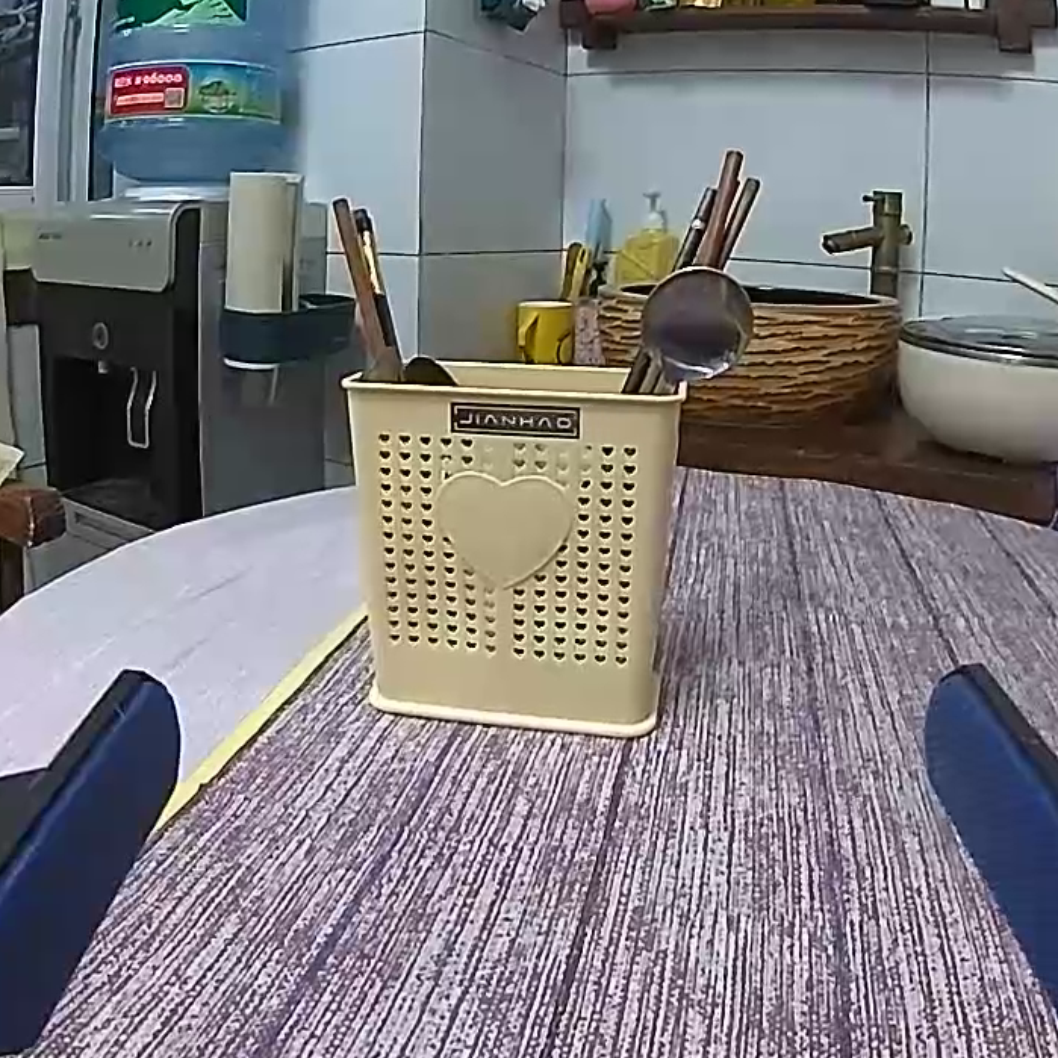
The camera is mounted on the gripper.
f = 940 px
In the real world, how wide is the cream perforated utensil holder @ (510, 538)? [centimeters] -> 13.3 cm
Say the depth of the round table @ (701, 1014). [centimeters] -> 23.0 cm
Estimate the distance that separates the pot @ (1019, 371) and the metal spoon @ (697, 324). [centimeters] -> 60.2 cm
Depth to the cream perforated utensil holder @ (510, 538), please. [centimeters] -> 38.7 cm
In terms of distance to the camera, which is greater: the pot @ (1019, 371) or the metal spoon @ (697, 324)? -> The pot
